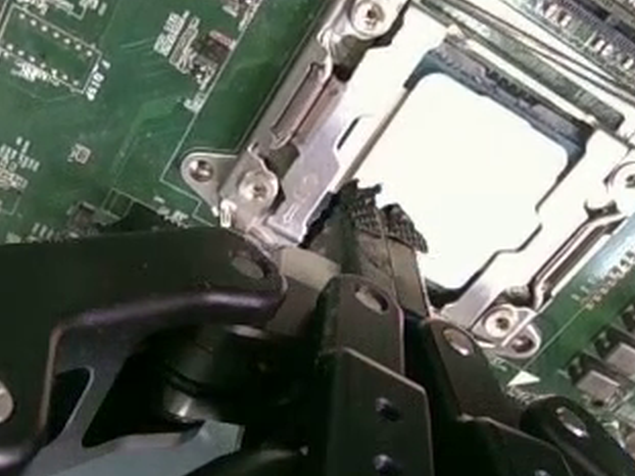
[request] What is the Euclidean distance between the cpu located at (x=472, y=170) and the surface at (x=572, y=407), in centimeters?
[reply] 6.9 centimeters
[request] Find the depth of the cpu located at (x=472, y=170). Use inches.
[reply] 7.0 inches
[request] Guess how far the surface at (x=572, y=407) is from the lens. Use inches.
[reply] 4.8 inches
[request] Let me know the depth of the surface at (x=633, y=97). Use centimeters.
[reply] 17.6 centimeters
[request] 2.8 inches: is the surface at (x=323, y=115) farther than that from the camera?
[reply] yes
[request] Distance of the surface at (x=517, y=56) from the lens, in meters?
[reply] 0.170 meters
